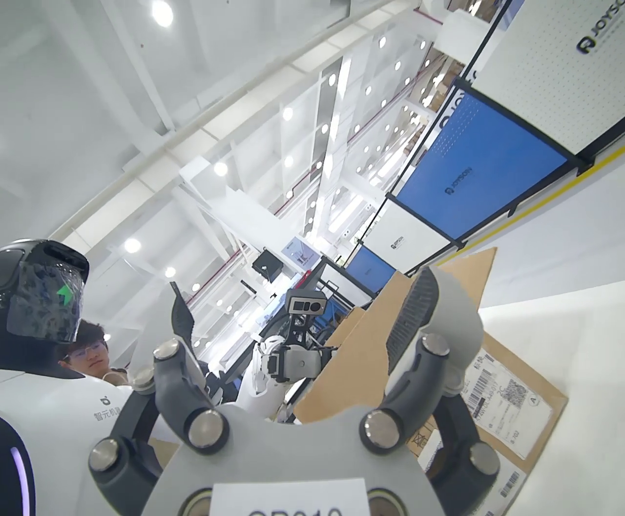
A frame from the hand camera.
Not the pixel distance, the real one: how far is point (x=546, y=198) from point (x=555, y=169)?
0.240 m
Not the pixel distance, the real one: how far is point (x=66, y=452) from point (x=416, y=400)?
0.480 m
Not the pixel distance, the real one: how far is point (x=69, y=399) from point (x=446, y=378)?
0.522 m
